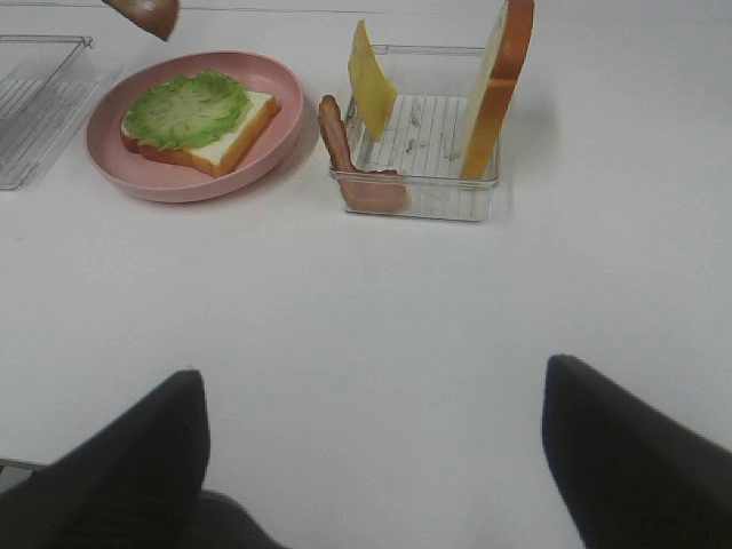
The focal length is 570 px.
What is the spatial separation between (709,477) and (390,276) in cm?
36.5

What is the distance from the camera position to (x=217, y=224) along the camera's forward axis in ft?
1.591

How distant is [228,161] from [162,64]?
16.5 cm

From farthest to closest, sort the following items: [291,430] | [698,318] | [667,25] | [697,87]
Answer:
1. [667,25]
2. [697,87]
3. [698,318]
4. [291,430]

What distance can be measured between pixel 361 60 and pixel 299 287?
0.227m

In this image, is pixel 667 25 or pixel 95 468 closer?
pixel 95 468

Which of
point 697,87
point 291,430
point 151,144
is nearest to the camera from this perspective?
point 291,430

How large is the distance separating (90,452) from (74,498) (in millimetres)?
13

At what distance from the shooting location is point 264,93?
0.560 metres

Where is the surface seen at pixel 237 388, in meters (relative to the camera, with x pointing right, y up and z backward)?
(-0.087, -0.090, -0.385)

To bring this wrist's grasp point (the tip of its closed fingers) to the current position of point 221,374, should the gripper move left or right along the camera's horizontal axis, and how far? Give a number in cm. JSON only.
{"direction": "left", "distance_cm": 10.0}

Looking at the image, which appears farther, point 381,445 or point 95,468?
point 381,445

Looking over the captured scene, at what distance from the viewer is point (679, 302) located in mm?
405

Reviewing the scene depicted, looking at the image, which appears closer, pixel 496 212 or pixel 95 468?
pixel 95 468

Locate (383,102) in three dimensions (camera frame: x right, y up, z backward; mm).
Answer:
(16, 147, -557)

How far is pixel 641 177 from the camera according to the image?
0.488 m

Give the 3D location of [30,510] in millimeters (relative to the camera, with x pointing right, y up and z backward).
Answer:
(-41, -31, -70)

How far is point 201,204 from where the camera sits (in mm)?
502

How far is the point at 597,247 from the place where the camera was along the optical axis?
442 mm

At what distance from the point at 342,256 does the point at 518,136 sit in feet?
0.693

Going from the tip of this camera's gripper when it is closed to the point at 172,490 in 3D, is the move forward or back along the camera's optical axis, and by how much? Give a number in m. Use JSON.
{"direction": "back", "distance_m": 0.021}

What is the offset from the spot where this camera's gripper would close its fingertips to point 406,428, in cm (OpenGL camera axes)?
(2.5, -7.8, -23.9)

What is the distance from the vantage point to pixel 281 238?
1.542ft

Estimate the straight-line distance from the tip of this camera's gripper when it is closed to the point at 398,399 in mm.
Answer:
260

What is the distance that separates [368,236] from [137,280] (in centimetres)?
18.5

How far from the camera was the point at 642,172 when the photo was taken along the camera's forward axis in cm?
49.2

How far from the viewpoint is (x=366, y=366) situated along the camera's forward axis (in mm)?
389
